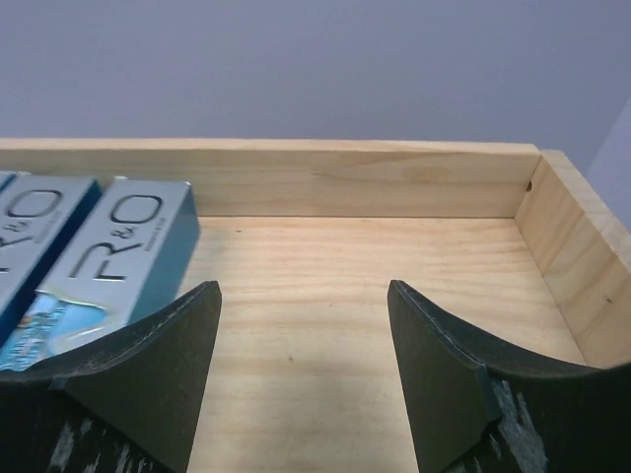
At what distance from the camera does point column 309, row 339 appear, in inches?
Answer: 8 in
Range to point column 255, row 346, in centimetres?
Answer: 20 cm
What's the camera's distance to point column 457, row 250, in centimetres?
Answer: 25 cm
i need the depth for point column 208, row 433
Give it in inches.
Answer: 7 in
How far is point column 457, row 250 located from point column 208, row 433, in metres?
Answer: 0.18 m
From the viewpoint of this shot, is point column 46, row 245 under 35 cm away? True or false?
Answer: true
